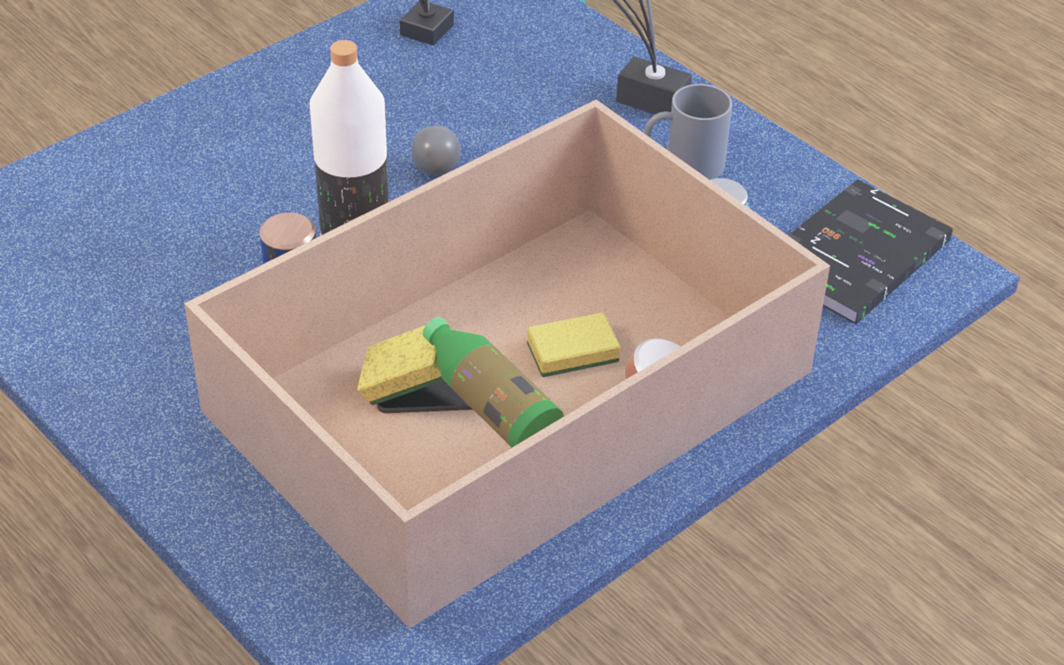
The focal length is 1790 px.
(1) How far away does the sponge located at (398, 367) sit from the point where this was shot?
Solution: 2.04 m
(2) closer to camera: the mug or the bottle located at (490, 383)?
Solution: the bottle
(3) Quick one: depth of the ball?
Solution: 2.35 m
(4) Hey, how wide's the bottle located at (490, 383)?
Solution: 0.07 m
